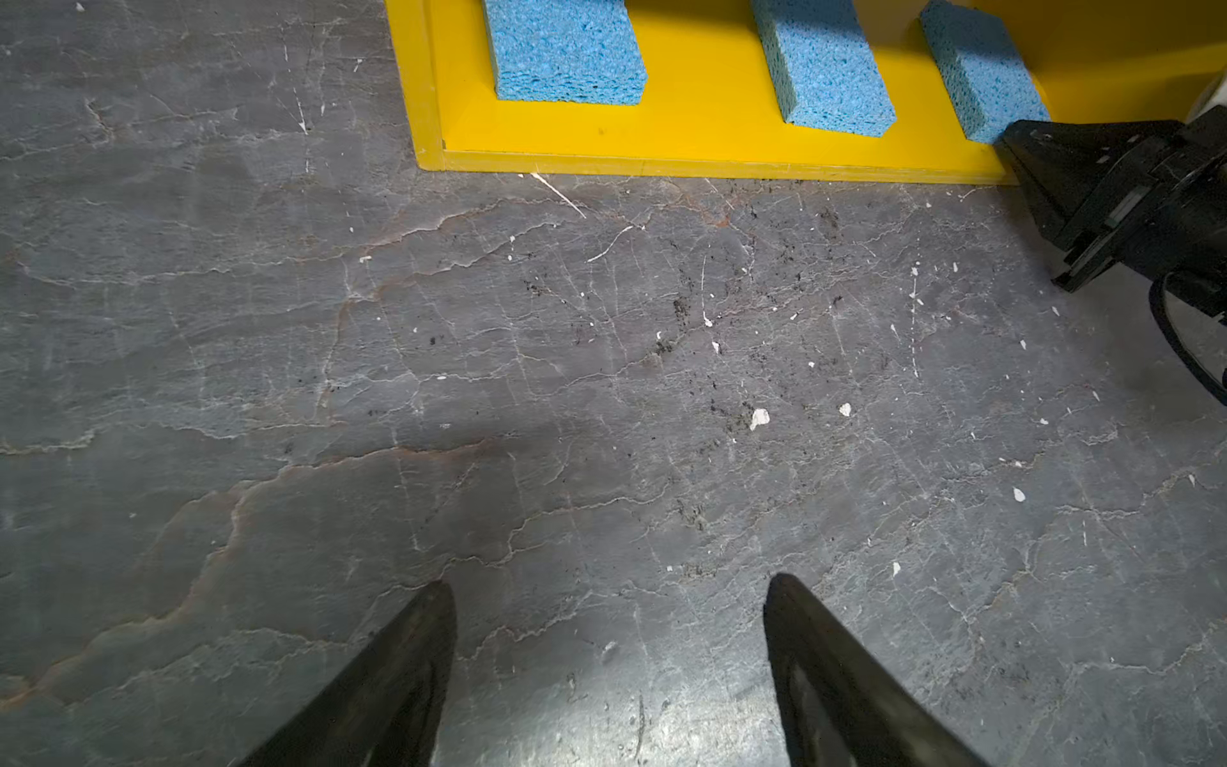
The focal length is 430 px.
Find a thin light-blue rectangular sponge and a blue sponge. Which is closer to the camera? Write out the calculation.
Thin light-blue rectangular sponge: at (828, 84), depth ≈ 26.1 cm
Blue sponge: at (564, 49), depth ≈ 21.1 cm
Comparison: 21.1 < 26.1
Closer: blue sponge
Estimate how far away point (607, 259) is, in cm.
21.3
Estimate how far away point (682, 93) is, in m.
0.25
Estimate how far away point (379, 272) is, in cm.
18.2
